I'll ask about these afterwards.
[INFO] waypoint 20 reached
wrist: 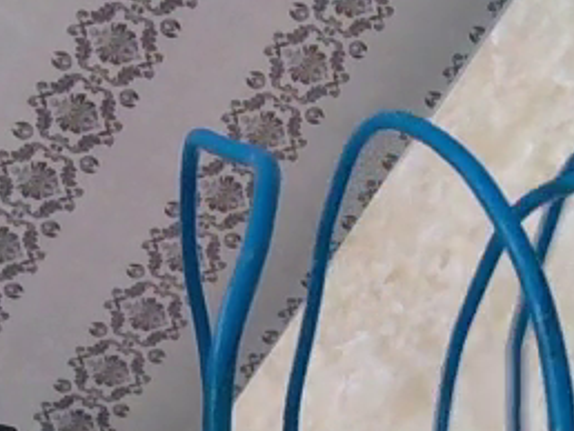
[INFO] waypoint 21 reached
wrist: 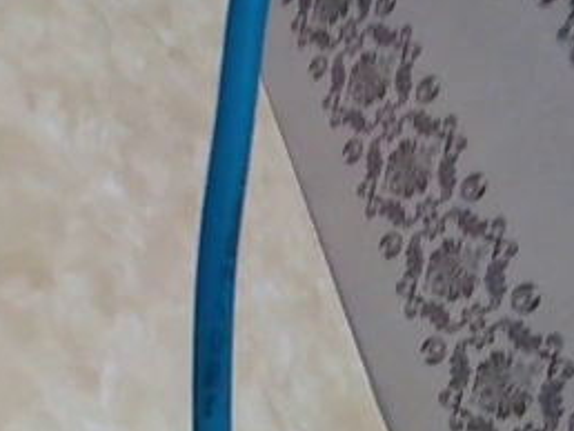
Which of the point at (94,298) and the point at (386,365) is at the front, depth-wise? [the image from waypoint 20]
The point at (386,365)
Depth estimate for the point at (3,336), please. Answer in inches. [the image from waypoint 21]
13.2 inches
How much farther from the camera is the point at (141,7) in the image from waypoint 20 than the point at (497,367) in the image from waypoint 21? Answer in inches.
8.2 inches
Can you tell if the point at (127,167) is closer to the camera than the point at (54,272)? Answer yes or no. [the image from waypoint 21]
No
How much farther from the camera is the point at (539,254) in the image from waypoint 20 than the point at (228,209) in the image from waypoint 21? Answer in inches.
16.2 inches
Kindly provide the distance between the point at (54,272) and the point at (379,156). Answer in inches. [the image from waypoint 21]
7.6 inches
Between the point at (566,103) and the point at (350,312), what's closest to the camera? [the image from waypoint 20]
The point at (566,103)
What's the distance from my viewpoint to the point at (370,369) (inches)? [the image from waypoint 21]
18.3 inches
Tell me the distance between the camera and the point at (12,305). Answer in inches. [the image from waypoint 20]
26.7 inches
